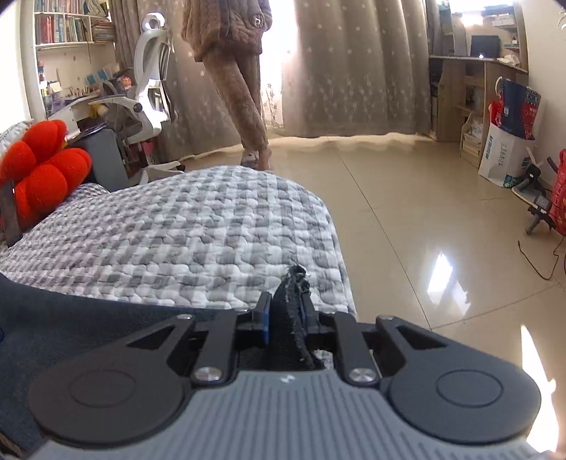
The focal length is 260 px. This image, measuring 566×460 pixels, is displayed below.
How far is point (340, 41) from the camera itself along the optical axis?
150.1 cm

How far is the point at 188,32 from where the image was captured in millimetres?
1086

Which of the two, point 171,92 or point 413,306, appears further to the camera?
point 171,92

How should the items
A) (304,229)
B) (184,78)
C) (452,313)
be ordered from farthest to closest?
1. (184,78)
2. (452,313)
3. (304,229)

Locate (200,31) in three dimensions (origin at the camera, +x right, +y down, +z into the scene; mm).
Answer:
(-460, -1101, 1047)

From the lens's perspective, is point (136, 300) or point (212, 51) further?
point (212, 51)

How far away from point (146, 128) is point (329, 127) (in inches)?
52.46

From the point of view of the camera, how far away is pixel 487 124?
3.565 feet

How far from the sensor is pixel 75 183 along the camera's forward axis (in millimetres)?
569

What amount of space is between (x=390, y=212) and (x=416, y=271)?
350 mm

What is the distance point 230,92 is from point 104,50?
4.873 feet

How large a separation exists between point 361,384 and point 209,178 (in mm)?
427

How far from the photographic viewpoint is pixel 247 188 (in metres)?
0.386

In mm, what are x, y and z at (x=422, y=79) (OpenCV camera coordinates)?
(1077, -1227, 1604)

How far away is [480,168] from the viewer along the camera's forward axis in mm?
1206

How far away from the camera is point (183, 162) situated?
1.931m

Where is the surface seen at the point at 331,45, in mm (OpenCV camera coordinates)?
(334, -1374, 1522)

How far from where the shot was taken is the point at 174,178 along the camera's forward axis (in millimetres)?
459

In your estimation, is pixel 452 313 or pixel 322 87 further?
pixel 322 87

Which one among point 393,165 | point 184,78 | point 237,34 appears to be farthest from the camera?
point 184,78

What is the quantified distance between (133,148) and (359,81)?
5.476ft

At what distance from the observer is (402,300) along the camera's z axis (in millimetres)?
653

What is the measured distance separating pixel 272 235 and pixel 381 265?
587mm
